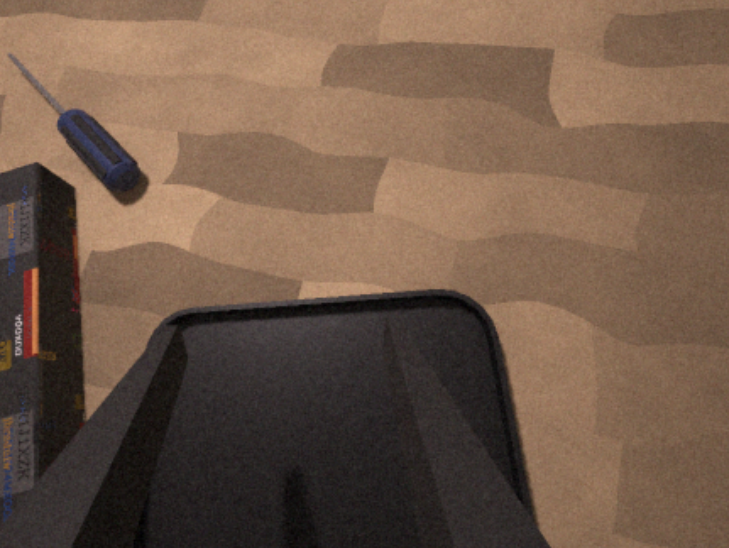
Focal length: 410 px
Give the depth of the screwdriver @ 92,142 relative to the camera. Give it in cm.
21 centimetres
Please estimate how far point 190,482 lies from the tray @ 303,481. Give it in cm.
5 centimetres
I want to know how far the tray @ 303,481 is from the camera. Give it in cm.
18 centimetres
how far past point 540,437 is point 611,137, depth-wise
Give it in cm.
4 centimetres
If I'm looking through this camera, how far away is point 442,27 in cm?
25 centimetres
Point 293,460 vs point 197,181, which is nearer the lens?
point 293,460
Tell me how far into the scene point 190,482 sits, measured from the camera. Give it in cm.
18 centimetres
Range to point 586,268 in cm?
21 centimetres
